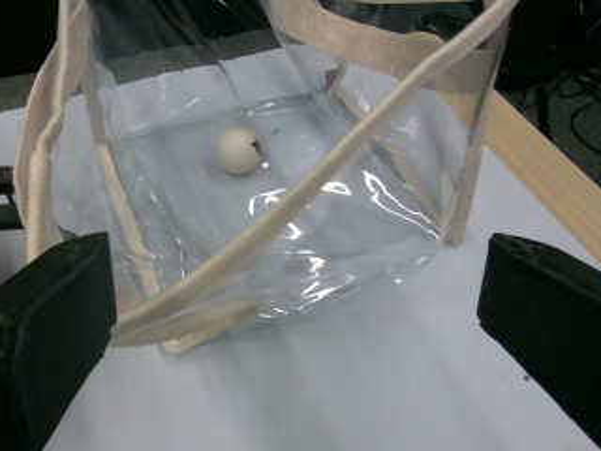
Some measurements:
Out of point 429,228 and point 483,42, the one further from the camera is point 429,228.
distance from point 61,316 to point 194,89 is roughly 37.2 cm
The depth of point 483,200 exceeds that of point 61,316 by 31.7 cm.
The camera is separated from point 588,190 by 43.4 cm.
The scene depth at point 551,322 is 7.7 cm.
